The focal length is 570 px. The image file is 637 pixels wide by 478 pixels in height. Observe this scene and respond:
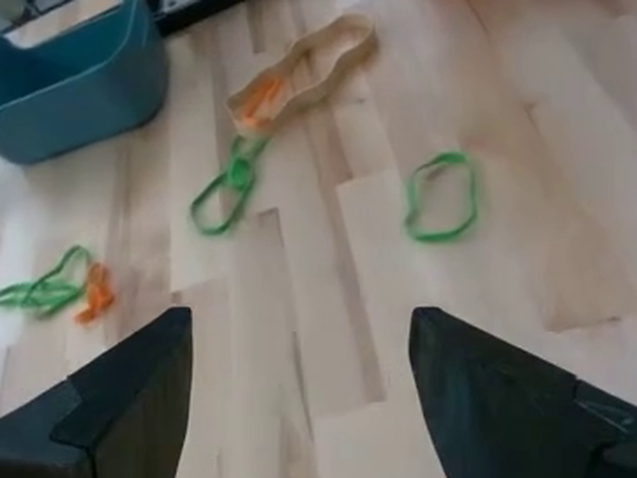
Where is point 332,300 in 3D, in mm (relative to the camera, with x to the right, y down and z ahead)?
(7, 38, 355)

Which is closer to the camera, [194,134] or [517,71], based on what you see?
[517,71]

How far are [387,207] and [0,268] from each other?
0.336 m

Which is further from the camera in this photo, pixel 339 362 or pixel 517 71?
pixel 517 71

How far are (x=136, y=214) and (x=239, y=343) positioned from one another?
0.530 ft

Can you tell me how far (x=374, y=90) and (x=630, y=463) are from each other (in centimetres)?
40.8

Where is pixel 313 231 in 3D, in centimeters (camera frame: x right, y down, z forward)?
(-0.5, -0.5, 38.8)

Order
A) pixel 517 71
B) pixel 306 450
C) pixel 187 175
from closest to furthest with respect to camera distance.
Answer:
pixel 306 450
pixel 517 71
pixel 187 175

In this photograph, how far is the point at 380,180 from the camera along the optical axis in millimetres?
394

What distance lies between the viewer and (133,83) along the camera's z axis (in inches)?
18.83

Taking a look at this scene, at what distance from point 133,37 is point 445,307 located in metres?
0.339

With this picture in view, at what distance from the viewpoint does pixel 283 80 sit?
0.483m

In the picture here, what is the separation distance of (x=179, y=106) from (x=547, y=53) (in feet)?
0.994

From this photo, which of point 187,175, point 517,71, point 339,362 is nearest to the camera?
point 339,362

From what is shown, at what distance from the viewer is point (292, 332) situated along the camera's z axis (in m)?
0.351

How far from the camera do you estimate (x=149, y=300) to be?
0.400 meters

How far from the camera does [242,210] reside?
1.372ft

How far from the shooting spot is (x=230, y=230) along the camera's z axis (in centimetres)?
41.2

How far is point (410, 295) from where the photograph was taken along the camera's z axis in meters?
0.341

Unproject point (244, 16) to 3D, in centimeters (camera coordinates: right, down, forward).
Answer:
(-7.4, -22.0, 55.8)

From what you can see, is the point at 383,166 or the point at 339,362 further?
the point at 383,166

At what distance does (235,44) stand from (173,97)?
79mm

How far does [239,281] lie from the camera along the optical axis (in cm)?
38.5
